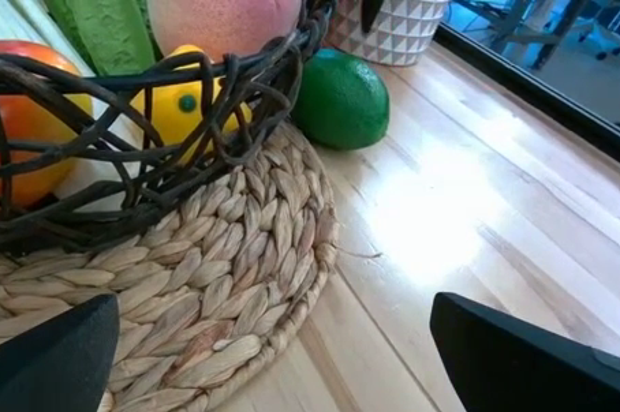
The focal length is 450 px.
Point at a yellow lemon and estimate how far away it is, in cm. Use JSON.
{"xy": [175, 118], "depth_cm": 15.4}
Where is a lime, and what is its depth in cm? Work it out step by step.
Position in the image: (343, 104)
Opposite edges: (332, 148), (356, 57)
Size in pixels = sqrt((356 - 332)^2 + (148 - 57)^2) = 94 px
Actual size: about 6.3 cm
Depth = focal length * actual size / size in pixels = 450 * 6.3 / 94 = 30.2 cm
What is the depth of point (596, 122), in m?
0.421
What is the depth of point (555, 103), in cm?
44.8
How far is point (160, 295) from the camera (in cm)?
19.7
